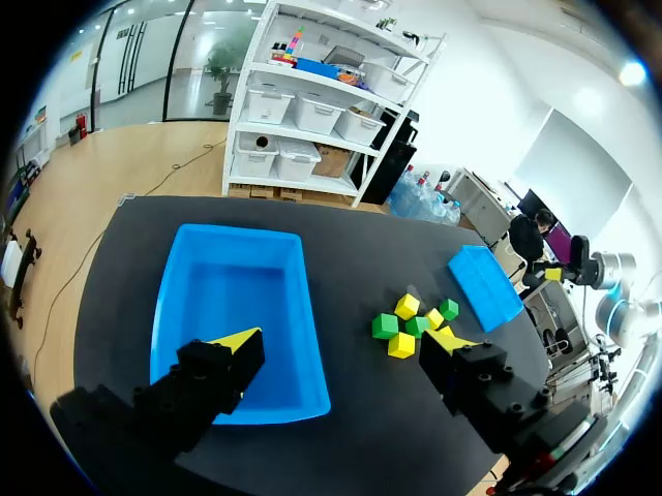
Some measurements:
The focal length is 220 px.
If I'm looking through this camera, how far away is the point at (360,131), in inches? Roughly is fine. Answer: About 54 in.
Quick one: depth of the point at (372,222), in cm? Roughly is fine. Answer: 52 cm.
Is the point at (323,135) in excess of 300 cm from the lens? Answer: no
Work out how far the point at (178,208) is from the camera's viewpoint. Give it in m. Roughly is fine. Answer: That's 0.32 m.
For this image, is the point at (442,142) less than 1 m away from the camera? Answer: no
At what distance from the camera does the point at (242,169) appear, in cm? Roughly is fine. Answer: The depth is 132 cm.
